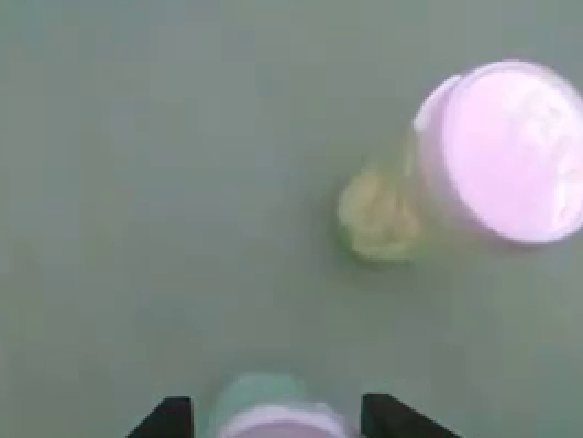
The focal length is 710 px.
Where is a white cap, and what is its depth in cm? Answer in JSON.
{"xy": [507, 119], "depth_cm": 8.9}
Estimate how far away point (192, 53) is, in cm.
15.0
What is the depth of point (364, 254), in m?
0.147
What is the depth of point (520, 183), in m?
0.089
